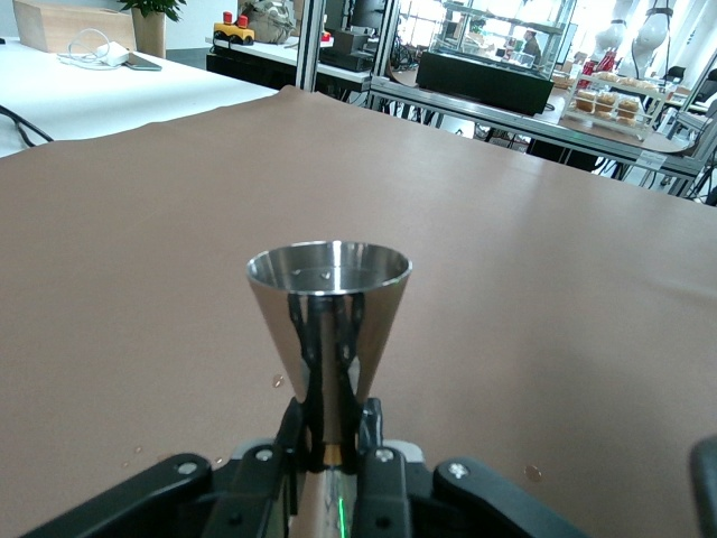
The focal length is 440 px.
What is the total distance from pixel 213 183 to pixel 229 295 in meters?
0.241

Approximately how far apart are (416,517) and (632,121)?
1961 mm

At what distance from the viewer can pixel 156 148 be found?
62.1 centimetres

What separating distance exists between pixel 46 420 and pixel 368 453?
0.224 meters

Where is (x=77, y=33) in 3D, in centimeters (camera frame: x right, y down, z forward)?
(-70.0, -59.3, 106.1)

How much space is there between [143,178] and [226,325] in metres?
0.295

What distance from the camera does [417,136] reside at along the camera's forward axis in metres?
0.973

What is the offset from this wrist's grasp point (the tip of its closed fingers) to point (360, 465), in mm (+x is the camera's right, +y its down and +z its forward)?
(10, -10, -46)

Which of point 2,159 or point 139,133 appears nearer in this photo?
point 2,159

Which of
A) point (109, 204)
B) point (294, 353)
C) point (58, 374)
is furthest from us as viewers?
point (109, 204)

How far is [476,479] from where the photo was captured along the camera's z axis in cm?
10.7

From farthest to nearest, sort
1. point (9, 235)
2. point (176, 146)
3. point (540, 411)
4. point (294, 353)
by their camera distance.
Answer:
point (176, 146)
point (9, 235)
point (540, 411)
point (294, 353)

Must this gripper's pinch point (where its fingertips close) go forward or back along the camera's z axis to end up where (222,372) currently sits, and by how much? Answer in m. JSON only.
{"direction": "forward", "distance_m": 0.137}

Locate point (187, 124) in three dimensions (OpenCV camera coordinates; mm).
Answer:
(-297, -253, 736)

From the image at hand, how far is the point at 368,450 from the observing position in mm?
125

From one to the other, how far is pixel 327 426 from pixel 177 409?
0.182 metres

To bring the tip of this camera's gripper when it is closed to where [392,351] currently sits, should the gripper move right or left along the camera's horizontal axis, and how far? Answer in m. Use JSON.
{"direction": "right", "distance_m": 0.035}

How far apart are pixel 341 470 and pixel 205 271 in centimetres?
30.2

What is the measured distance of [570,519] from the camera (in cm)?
25.9

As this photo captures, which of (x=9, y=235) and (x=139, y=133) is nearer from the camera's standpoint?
(x=9, y=235)

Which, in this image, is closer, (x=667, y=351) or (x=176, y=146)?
(x=667, y=351)

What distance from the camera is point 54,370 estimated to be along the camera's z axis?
0.276 metres

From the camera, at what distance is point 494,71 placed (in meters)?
1.536

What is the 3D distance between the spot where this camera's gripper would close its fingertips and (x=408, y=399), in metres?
0.159

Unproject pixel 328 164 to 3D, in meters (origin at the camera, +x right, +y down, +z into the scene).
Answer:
(-0.054, -0.178, 0.708)

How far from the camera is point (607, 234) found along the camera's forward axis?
0.684m

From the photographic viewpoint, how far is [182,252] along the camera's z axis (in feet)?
1.362
